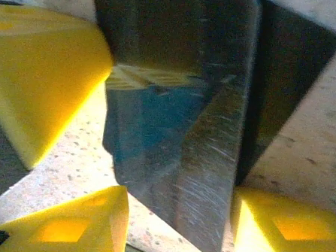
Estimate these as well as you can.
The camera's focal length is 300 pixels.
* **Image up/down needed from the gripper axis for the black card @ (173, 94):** up
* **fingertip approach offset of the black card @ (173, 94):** 8 mm
